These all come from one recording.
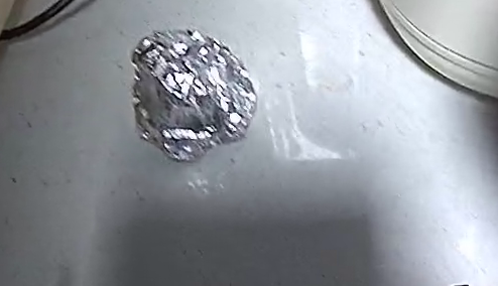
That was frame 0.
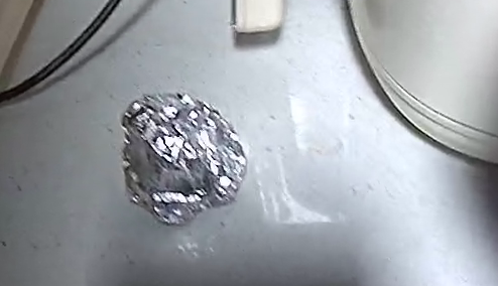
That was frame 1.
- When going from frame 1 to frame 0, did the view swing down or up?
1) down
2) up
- 1
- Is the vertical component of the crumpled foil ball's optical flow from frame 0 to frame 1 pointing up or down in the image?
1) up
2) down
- 2
